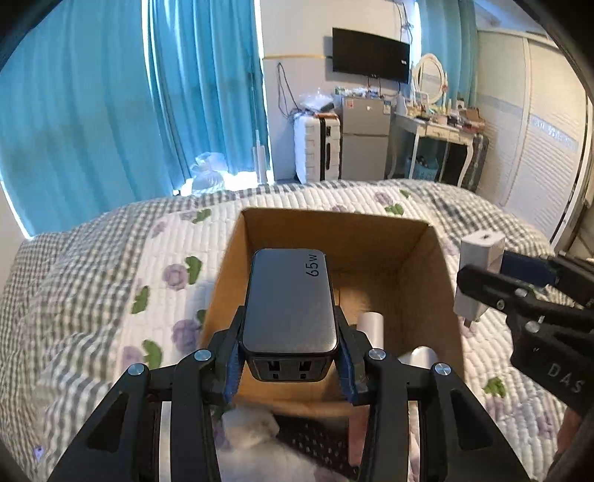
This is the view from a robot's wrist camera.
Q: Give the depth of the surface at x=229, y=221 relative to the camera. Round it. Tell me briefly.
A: The z-distance from the camera to the surface at x=229, y=221 is 15 in.
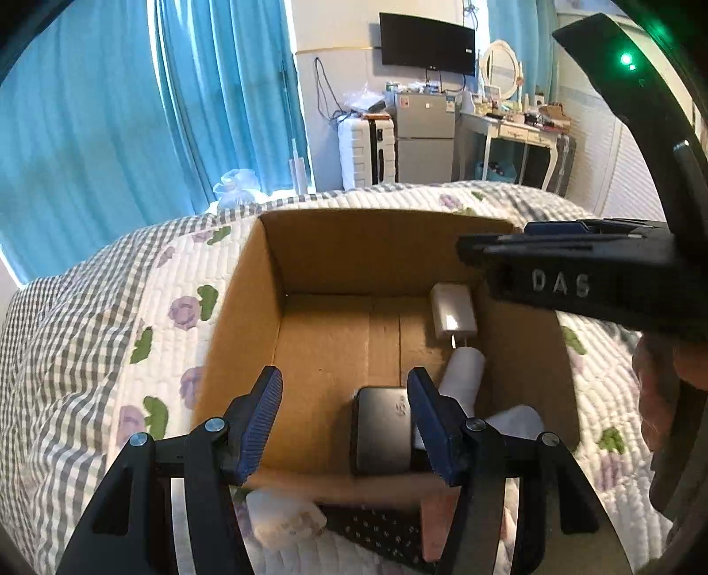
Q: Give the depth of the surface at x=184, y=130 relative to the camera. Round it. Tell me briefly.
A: The z-distance from the camera to the surface at x=184, y=130 is 55 in.
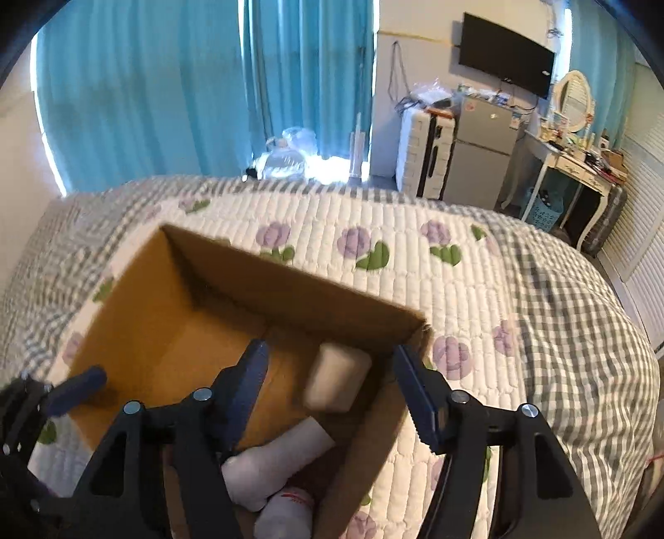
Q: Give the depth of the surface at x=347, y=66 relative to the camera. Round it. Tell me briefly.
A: The z-distance from the camera to the surface at x=347, y=66 is 54 in.
